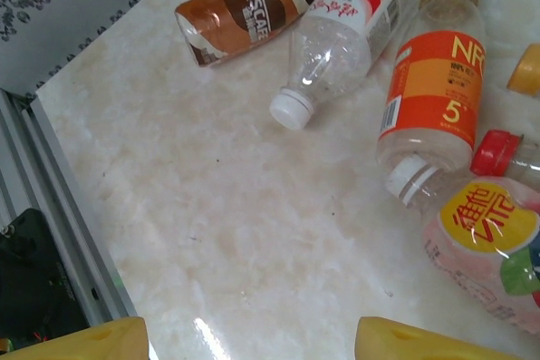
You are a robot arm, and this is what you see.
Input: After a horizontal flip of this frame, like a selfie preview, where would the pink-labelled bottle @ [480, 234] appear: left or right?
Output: left
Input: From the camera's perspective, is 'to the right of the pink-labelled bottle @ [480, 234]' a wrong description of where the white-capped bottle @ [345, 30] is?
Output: yes
